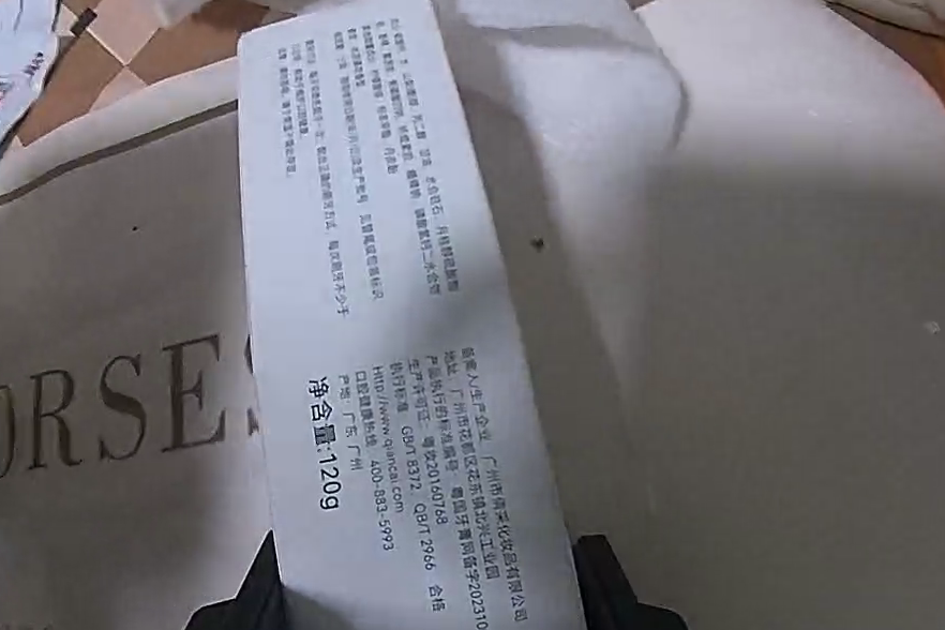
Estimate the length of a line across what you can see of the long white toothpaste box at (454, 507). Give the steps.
Actual span: about 4.3 cm
Edges: (276, 541), (555, 489)
Span in the image = sqrt((555 - 276)^2 + (541 - 489)^2) = 284 px
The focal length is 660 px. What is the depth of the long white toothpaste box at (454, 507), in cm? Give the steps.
Distance from the camera = focal length * actual span / span in the image = 660 * 4.3 / 284 = 10.0 cm
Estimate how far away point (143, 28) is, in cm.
18.9
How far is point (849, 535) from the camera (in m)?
0.108
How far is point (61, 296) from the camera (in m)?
0.164
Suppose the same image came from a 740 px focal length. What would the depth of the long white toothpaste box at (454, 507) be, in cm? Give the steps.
Distance from the camera = focal length * actual span / span in the image = 740 * 4.3 / 284 = 11.2 cm
